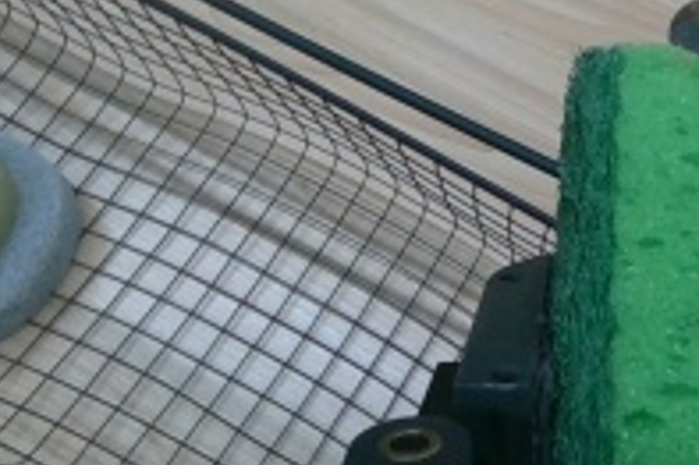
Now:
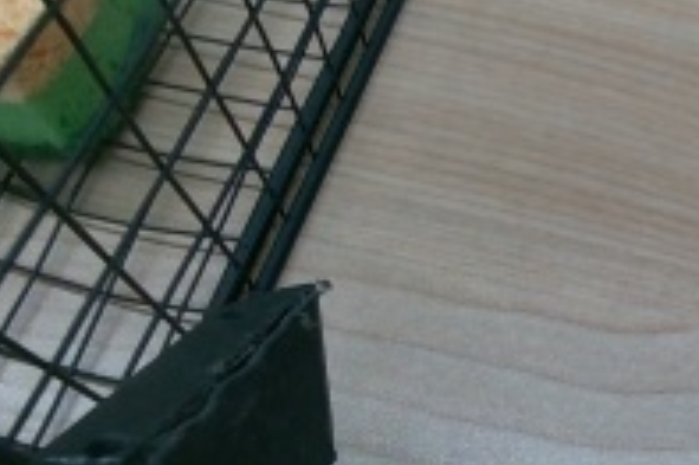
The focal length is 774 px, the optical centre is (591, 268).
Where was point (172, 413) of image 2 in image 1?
on the gripper
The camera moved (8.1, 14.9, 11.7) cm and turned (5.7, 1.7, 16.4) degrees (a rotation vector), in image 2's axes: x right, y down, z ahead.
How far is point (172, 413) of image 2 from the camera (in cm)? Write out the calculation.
Same point in image 1: it moves with the camera, so can't triangulate
Depth: about 6.1 cm
